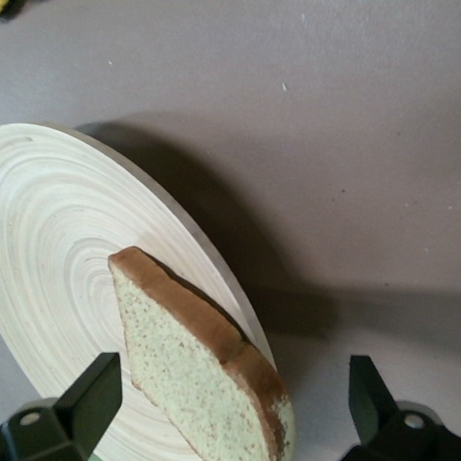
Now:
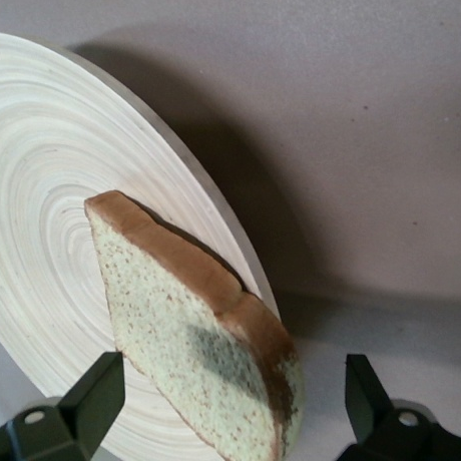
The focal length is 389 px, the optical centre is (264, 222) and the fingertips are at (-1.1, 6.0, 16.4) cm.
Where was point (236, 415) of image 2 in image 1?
[238, 447]
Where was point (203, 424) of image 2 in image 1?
[210, 453]
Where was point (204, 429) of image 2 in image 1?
[211, 457]
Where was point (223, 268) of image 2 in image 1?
[227, 320]
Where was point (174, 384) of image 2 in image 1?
[185, 417]
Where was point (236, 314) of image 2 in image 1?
[237, 362]
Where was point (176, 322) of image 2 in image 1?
[187, 365]
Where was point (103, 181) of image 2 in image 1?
[123, 238]
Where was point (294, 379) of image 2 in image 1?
[285, 417]
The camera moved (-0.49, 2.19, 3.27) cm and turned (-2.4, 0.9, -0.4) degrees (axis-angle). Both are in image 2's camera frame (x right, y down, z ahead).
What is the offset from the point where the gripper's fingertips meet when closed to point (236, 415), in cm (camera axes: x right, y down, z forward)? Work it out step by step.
Same point in image 1: (238, 447)
Lens distortion: small
Corrected for the turn = (238, 447) rotated by (2.4, -0.9, 0.4) degrees = (231, 426)
Parallax in y = 426 - 415 = 11 px
Pixels from centre = 426 - 222 = 204 px
Depth = (focal length · move down - pixels from centre · move ahead) / parallax = (389 · 2.19 - 204 · 3.27) / 11 = (851.91 - 667.08) / 11 = 184.83 / 11 = 16.8 cm
Right of the camera = (x - centre x) · depth / focal length = (236 - 264) · 16.8 / 389 = -1.2 cm
Down from the camera = (y - centre y) · depth / focal length = (415 - 222) · 16.8 / 389 = 8.3 cm
Offset = (right, down, depth) - fingertips = (-1.2, 8.3, 16.8) - (-1.1, 6.0, 16.4) = (-0.1, 2.3, 0.4) cm
Between the fingers? no
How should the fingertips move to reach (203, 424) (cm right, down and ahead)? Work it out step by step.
Same point in image 1: (210, 453)
Lens distortion: small
Corrected for the turn = (210, 453) rotated by (2.4, -0.9, 0.4) degrees = (204, 432)
Parallax in y = 432 - 424 = 8 px, too small to triangulate
Estimated depth ≈ 19.6 cm
Right of the camera = (x - centre x) · depth / focal length = (203 - 264) · 19.6 / 389 = -3.1 cm
Down from the camera = (y - centre y) · depth / focal length = (424 - 222) · 19.6 / 389 = 10.2 cm
Offset = (right, down, depth) - fingertips = (-3.1, 10.2, 19.6) - (-1.1, 6.0, 16.4) = (-2.0, 4.2, 3.2) cm
Between the fingers? no
